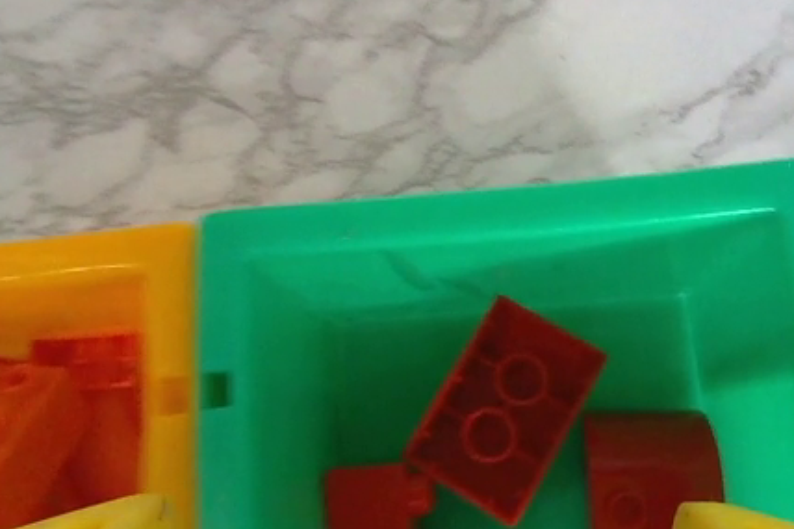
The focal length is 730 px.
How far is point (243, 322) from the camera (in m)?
0.14
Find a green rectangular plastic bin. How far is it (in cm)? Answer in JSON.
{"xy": [707, 277], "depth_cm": 17.4}
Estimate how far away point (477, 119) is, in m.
0.23
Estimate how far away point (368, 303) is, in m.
0.19
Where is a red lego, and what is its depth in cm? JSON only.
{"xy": [488, 437], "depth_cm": 18.1}
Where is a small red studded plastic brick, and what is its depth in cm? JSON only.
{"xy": [650, 463], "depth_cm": 17.9}
